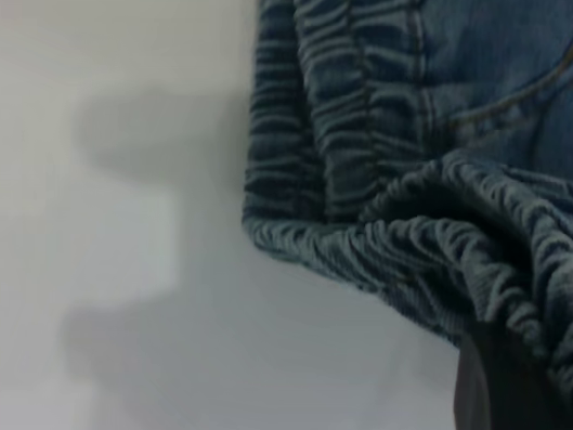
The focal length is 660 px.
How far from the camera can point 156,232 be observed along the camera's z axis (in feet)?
0.762

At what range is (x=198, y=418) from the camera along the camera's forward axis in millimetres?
232

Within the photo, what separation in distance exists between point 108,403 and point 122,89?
109 millimetres

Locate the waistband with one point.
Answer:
(419, 250)

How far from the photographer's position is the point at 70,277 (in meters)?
0.228

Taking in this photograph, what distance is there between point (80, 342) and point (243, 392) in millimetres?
59

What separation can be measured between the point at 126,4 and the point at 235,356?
0.419ft

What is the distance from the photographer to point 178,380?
231 mm

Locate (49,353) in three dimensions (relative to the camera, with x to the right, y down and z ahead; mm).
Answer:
(-81, 48, 228)

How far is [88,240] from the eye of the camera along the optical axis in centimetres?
22.9

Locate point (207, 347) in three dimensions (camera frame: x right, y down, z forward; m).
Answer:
(-0.028, 0.047, 0.233)

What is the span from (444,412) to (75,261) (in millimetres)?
144

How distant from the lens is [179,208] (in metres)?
0.233

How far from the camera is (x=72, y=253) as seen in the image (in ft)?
0.749

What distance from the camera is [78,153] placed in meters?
0.228
